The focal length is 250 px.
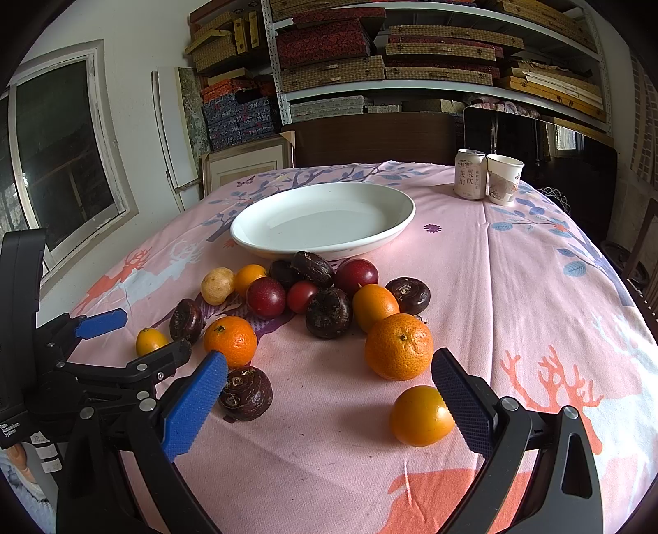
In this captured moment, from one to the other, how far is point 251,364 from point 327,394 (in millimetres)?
70

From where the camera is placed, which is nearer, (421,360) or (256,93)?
(421,360)

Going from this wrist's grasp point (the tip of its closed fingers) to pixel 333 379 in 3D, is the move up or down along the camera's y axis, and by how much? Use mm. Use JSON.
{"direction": "down", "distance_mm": 35}

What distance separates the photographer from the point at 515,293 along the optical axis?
20.3 centimetres

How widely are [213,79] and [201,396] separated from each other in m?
1.851

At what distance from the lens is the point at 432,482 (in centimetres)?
10.0

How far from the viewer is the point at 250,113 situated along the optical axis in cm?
122.2

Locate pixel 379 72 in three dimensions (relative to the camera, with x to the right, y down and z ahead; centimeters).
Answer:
(22.8, -97.3, 87.6)

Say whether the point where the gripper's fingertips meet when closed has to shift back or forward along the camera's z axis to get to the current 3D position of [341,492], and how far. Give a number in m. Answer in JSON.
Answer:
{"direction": "back", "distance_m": 0.025}

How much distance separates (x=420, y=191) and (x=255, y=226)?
312 millimetres

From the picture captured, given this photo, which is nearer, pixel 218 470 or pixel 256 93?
pixel 218 470

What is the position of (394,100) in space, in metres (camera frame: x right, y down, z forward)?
(0.334, -0.947, 1.058)

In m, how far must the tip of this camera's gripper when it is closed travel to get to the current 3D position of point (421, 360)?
0.059

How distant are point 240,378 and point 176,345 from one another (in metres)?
0.049

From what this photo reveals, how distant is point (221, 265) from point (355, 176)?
0.384m

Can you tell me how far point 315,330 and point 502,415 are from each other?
0.157 m

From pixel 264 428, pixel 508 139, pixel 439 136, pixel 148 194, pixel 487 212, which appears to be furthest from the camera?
pixel 148 194

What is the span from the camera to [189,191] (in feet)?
4.491

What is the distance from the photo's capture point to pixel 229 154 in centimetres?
127.4

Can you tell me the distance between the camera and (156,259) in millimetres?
369

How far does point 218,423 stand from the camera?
14.7 cm

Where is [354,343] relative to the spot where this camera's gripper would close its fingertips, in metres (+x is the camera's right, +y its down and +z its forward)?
(0.018, 0.014, 0.069)

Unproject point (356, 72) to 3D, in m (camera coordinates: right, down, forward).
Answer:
(0.121, -0.984, 0.899)

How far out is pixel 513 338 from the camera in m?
0.166

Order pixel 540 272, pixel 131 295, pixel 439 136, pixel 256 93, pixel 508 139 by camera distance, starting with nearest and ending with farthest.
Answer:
pixel 540 272, pixel 131 295, pixel 508 139, pixel 439 136, pixel 256 93

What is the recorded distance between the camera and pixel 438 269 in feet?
0.842

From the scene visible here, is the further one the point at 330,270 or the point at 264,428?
the point at 330,270
